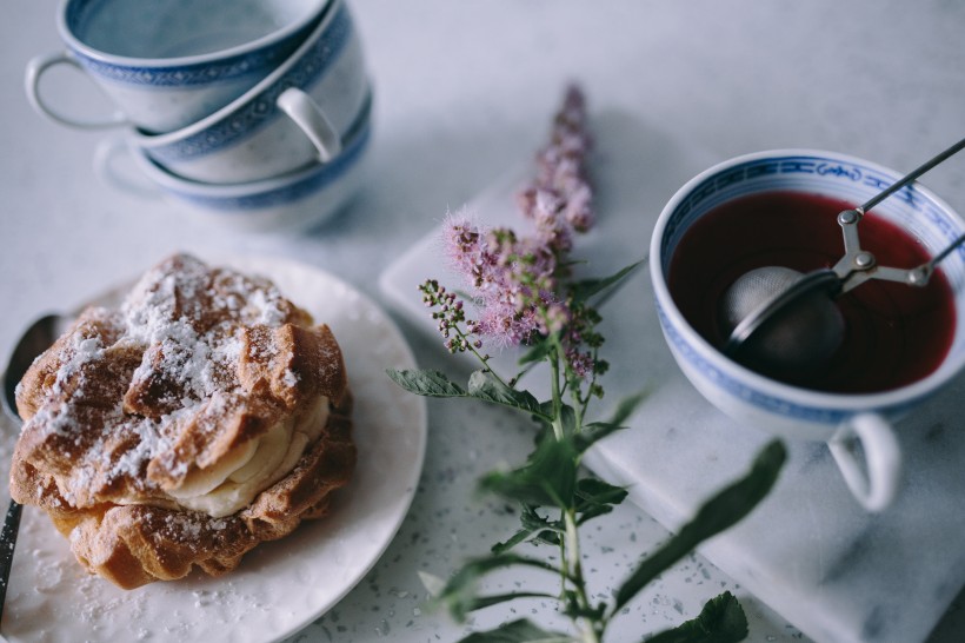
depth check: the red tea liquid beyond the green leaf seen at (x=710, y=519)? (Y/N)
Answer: Y
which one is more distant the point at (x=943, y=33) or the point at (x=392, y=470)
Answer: the point at (x=943, y=33)
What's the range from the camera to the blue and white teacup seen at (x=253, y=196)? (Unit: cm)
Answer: about 41.0 cm
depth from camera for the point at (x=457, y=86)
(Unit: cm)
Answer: about 50.8 cm
